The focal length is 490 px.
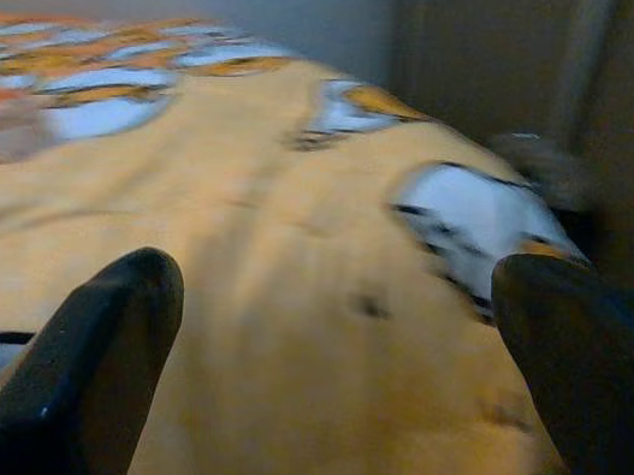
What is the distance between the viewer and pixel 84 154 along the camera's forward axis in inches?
13.23

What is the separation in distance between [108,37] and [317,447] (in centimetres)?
75.6

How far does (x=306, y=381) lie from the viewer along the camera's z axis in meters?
0.295

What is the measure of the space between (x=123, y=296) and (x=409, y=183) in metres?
0.282

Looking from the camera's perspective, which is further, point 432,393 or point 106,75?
point 106,75

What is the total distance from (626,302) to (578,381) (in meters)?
0.014

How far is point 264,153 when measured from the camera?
35.4cm

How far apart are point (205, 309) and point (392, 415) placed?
14.8 cm

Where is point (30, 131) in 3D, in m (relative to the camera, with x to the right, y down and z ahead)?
(-0.211, -0.078, 0.352)

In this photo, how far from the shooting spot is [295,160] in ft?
1.142

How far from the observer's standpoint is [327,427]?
12.20 inches

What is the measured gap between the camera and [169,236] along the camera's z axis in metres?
0.279

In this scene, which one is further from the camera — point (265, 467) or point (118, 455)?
point (265, 467)

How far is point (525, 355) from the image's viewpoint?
0.095m

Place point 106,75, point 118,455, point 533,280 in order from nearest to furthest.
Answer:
point 118,455, point 533,280, point 106,75

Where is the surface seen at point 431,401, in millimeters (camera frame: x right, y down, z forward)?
(75, 109, 332)

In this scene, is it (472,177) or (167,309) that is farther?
(472,177)

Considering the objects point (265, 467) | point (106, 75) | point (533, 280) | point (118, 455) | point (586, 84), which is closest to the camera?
point (118, 455)

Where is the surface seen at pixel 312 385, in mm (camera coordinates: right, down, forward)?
(-3, 89, 297)

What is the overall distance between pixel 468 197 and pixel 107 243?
233 mm

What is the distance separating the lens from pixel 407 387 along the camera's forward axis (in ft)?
1.061

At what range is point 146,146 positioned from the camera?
35.3 centimetres

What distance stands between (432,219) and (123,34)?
29.04 inches
